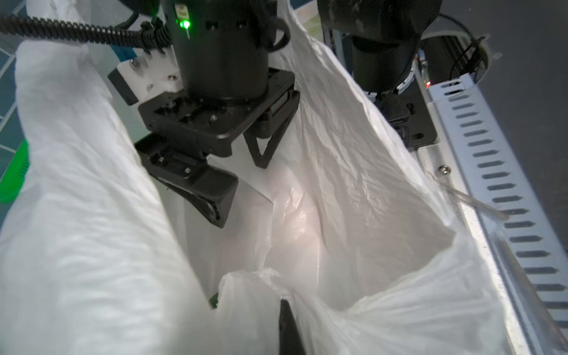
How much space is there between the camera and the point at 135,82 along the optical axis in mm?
149

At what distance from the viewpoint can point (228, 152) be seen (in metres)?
0.10

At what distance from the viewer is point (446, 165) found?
191 millimetres

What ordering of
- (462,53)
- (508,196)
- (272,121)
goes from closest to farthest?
(272,121), (508,196), (462,53)

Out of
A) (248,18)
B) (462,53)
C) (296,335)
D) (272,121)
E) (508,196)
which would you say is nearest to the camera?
(296,335)

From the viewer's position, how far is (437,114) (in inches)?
8.22

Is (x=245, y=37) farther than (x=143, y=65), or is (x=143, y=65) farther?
(x=143, y=65)

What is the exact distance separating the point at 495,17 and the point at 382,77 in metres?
0.15

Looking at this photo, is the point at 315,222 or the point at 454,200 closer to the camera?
the point at 454,200

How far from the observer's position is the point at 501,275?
0.15 meters

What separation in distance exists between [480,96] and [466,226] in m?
0.13

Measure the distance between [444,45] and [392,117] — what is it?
115 mm

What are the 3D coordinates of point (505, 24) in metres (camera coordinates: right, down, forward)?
(0.246, -0.169, 0.216)

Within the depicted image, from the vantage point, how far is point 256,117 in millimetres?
119

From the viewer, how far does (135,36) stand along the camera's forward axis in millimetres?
129

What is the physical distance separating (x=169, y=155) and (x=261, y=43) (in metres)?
0.08

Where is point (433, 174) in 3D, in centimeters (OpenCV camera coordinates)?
(15.3, -1.6, 19.3)

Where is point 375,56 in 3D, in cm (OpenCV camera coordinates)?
(9.3, -11.9, 18.7)

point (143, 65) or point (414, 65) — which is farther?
point (414, 65)

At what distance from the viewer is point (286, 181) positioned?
25.6cm

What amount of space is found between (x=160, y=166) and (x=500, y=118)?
0.29 meters

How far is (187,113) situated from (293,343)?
0.368 ft

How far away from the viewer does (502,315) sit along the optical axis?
0.11m
